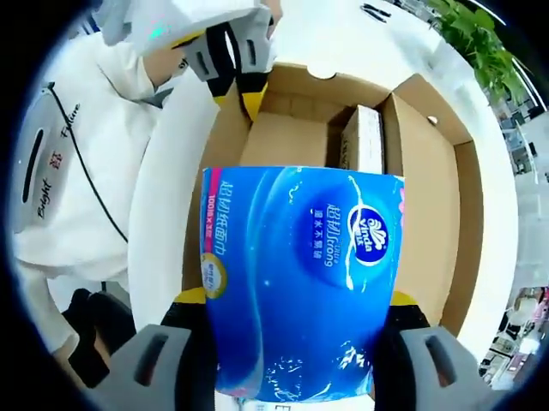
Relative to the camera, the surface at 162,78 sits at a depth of 7.7 in.
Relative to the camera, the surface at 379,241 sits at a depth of 2.5 in.
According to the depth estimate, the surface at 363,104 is 6.5 in from the camera.
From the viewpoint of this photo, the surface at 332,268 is 2.4 in away.
